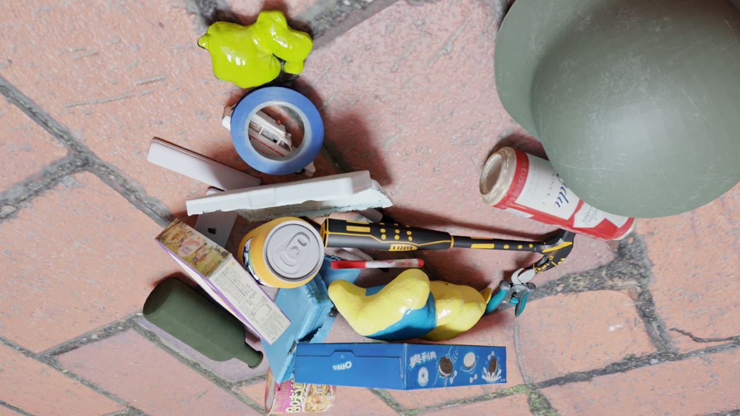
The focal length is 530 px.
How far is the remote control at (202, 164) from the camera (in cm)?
62.6
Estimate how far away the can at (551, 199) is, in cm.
58.8
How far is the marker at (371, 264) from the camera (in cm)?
66.9
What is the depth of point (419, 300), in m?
0.660
